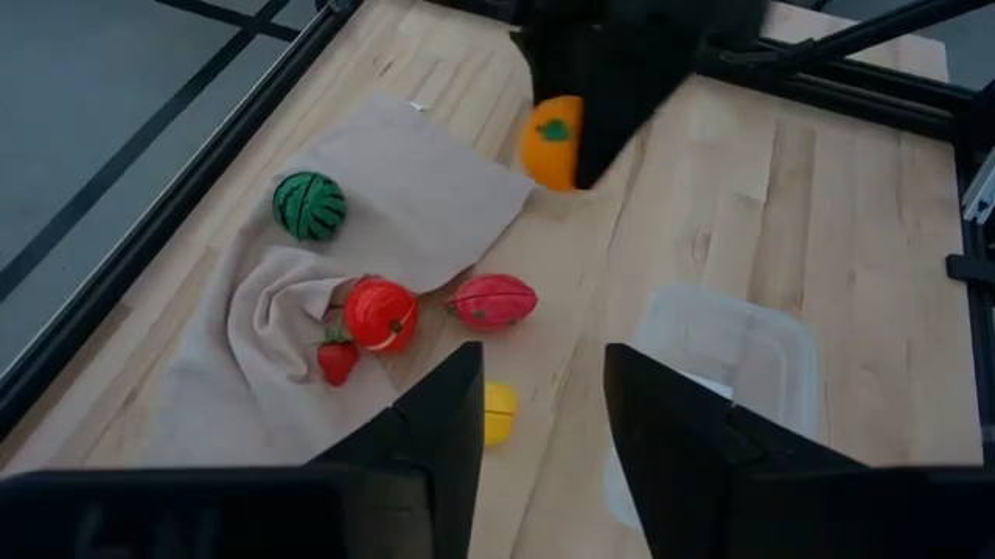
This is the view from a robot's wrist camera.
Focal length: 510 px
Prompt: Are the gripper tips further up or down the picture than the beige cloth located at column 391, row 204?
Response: down

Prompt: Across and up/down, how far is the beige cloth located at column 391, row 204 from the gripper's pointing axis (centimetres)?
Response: 11.7 cm to the left, 3.8 cm down

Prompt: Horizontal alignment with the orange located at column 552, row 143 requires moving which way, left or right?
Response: right

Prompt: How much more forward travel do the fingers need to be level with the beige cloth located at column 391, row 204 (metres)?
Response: about 0.384 m

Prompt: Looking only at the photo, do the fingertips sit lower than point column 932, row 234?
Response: yes

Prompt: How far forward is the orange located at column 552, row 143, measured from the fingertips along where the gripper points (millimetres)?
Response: about 166 mm

